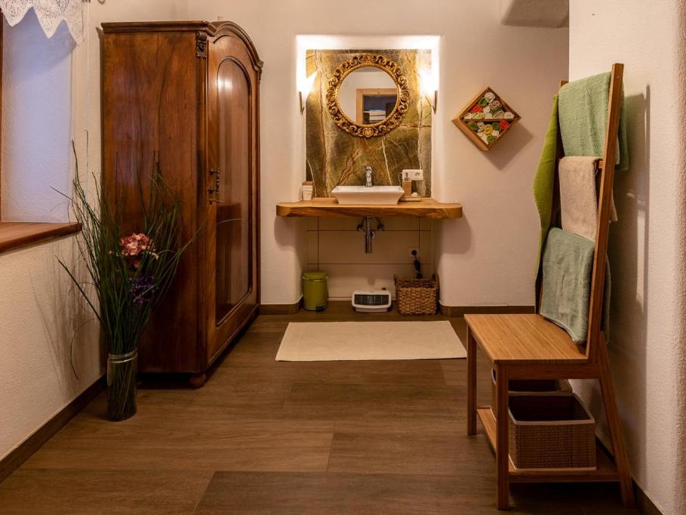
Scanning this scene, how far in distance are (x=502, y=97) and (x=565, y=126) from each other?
2371 mm

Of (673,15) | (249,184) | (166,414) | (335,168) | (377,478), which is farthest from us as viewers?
(335,168)

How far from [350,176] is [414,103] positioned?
743mm

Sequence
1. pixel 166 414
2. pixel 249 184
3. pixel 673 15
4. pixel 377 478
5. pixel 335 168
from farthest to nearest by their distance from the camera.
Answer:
pixel 335 168 > pixel 249 184 > pixel 166 414 > pixel 377 478 > pixel 673 15

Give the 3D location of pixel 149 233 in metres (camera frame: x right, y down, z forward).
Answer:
(-0.84, -0.10, 2.71)

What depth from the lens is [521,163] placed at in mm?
4376

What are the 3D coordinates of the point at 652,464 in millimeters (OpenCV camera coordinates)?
(863, 578, 1765)

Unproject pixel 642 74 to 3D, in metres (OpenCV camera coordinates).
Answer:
(0.85, -0.52, 1.79)

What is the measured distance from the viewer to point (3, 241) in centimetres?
203

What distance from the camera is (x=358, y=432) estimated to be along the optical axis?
245cm

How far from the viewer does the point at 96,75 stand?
2.82m

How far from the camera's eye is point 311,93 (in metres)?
4.84

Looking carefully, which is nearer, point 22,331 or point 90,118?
point 22,331

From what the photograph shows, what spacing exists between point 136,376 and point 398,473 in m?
1.22

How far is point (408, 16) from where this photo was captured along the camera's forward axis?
440 centimetres

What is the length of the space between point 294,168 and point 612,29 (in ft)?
9.06

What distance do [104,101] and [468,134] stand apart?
2463 millimetres

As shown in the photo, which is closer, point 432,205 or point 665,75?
point 665,75

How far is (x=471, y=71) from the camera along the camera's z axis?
4359 mm

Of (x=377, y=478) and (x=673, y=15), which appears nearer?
(x=673, y=15)

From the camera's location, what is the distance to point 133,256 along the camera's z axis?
8.41 ft

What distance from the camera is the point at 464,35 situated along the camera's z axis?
14.3 feet

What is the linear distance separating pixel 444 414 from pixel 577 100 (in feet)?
4.44
